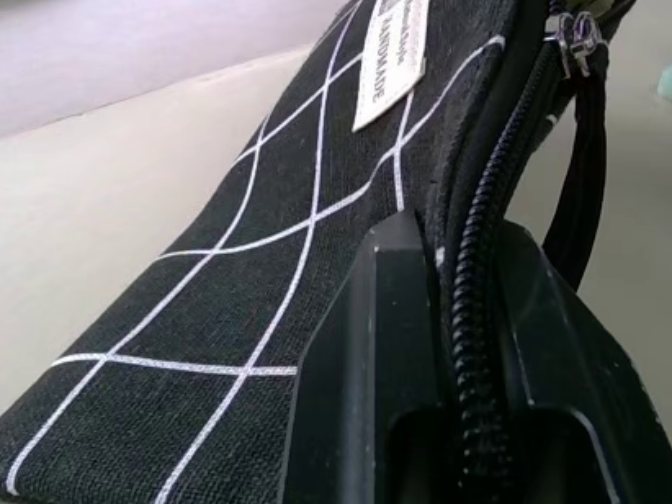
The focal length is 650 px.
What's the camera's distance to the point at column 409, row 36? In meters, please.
About 0.146 m.
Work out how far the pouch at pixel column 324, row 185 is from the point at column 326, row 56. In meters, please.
About 0.062 m.
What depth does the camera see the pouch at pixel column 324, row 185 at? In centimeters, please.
About 15.1 cm.
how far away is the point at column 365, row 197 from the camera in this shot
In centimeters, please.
About 13.1 cm.
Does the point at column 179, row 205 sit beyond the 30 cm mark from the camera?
No.
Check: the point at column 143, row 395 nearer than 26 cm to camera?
Yes.
